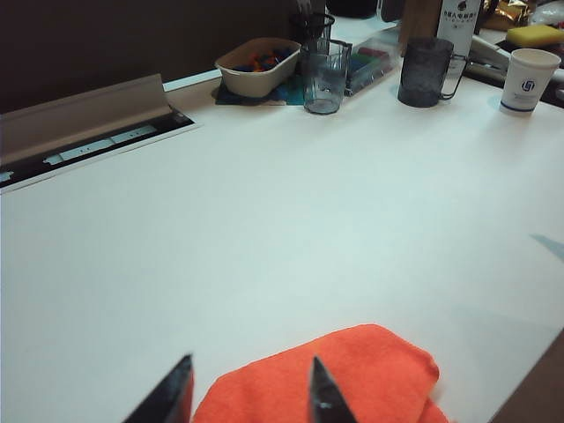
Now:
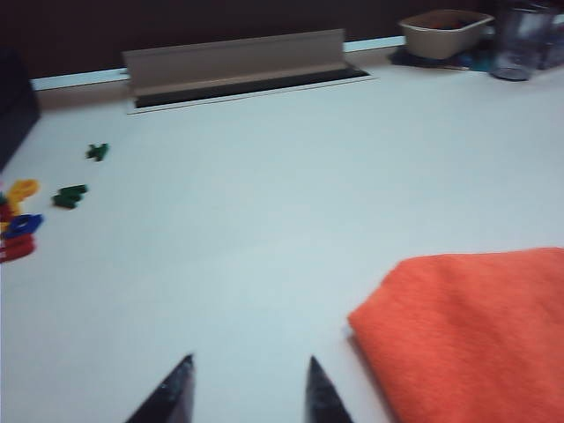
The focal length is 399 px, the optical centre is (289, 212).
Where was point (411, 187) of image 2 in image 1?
[230, 271]
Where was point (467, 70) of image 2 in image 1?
[285, 104]
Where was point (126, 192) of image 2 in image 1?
out of view
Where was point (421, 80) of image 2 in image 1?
[243, 124]
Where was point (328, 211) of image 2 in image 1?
[150, 324]
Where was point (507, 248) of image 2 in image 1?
[308, 329]
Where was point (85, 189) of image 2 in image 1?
out of view
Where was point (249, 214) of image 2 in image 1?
[66, 348]
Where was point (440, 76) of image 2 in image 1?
[260, 116]
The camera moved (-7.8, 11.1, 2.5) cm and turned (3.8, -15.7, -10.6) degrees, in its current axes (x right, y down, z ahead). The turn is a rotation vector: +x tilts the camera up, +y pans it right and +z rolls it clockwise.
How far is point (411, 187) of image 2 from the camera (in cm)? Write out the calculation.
Match in image 1: (230, 271)
Lens distortion: small
Without the rotation = (230, 271) rotated by (-3.8, 15.7, 10.6) degrees = (327, 296)
Disparity in y = 296 − 187 = 109 px
Pixels from centre = 296 − 212 = 84 px
Depth = (focal length × move down − pixels from centre × move ahead) / disparity = (399 × 11.1 − 84 × 2.5) / 109 = (4428.9 − 210) / 109 = 4218.9 / 109 = 38.7 cm
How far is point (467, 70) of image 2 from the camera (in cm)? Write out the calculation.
Match in image 1: (285, 104)
Lens distortion: small
Without the rotation = (285, 104) rotated by (-3.8, 15.7, 10.6) degrees = (414, 139)
Disparity in y = 139 − 70 = 69 px
Pixels from centre = 139 − 212 = -73 px
Depth = (focal length × move down − pixels from centre × move ahead) / disparity = (399 × 11.1 − (-73) × 2.5) / 69 = (4428.9 − (-182.5)) / 69 = 4611.4 / 69 = 66.8 cm
